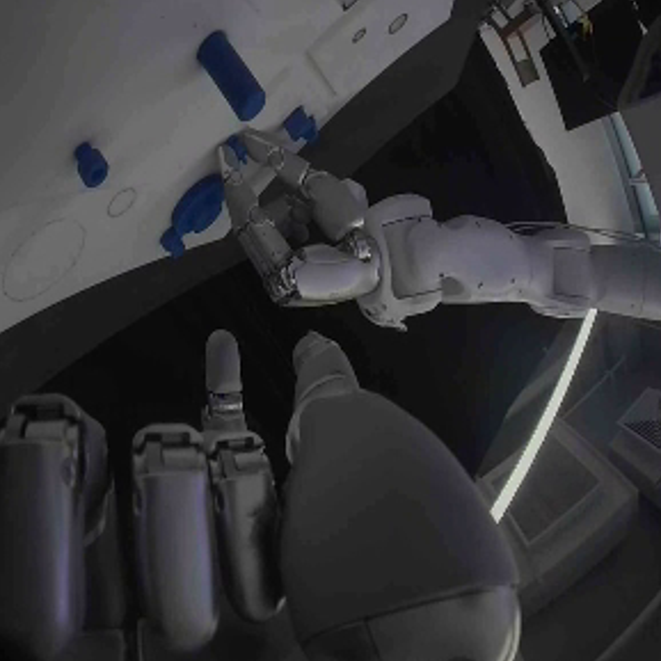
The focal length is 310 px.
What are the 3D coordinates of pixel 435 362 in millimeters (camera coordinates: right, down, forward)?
(403, 89, 1144)

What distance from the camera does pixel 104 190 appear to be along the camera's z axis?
157mm

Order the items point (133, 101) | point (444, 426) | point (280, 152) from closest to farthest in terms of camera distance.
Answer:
point (133, 101) → point (280, 152) → point (444, 426)

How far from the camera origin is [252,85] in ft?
0.414

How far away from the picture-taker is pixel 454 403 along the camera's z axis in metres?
1.168

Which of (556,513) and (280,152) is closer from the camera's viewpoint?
(280,152)

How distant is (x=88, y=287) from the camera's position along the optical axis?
0.709 ft

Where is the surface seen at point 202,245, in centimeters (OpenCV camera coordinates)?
(-17.7, -10.1, 40.9)

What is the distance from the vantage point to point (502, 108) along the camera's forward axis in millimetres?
1391

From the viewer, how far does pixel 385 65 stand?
31.9 centimetres

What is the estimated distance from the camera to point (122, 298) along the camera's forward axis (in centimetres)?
31.1

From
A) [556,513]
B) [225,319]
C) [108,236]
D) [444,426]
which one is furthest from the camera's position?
[556,513]

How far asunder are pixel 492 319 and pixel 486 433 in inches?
15.58

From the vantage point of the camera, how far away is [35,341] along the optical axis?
19.7 cm

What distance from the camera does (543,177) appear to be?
150.0cm

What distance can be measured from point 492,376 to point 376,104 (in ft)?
3.624

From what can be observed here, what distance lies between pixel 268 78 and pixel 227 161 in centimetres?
6.4

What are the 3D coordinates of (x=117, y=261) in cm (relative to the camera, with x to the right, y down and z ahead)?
(-18.9, -5.8, 23.6)

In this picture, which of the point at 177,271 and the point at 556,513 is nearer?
the point at 177,271

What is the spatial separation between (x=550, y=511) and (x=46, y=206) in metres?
2.679

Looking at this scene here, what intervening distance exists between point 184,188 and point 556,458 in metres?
2.696

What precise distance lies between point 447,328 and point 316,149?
89.2 cm

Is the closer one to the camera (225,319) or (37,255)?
(37,255)
